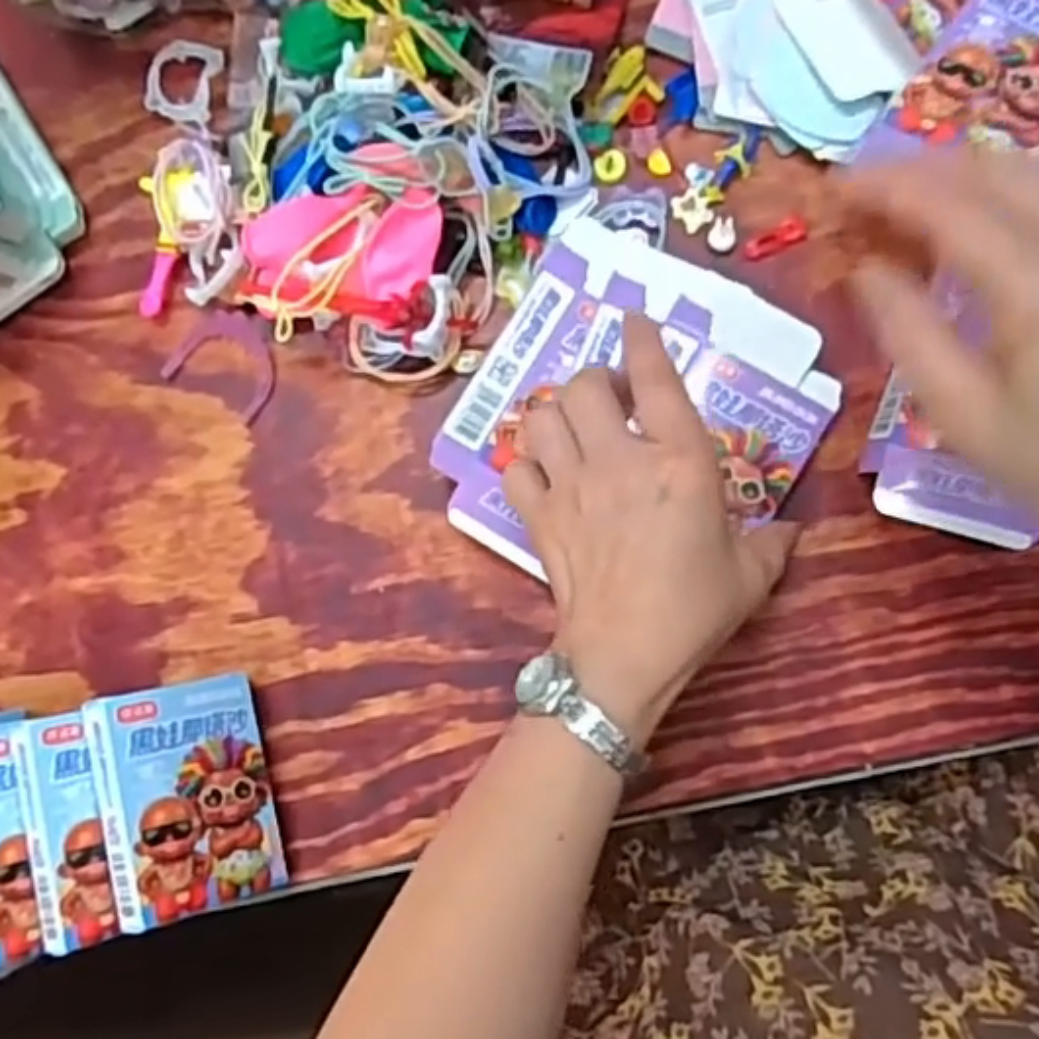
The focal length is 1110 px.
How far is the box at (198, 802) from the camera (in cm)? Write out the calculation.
Edge pixels: (164, 686), (206, 911)
True size ≈ 9.5 cm
Size in pixels = √((206 − 164)² + (911 − 686)²) = 229 px
Distance = focal length × true size ÷ size in pixels = 1110 × 9.5 ÷ 229 = 46.0 cm
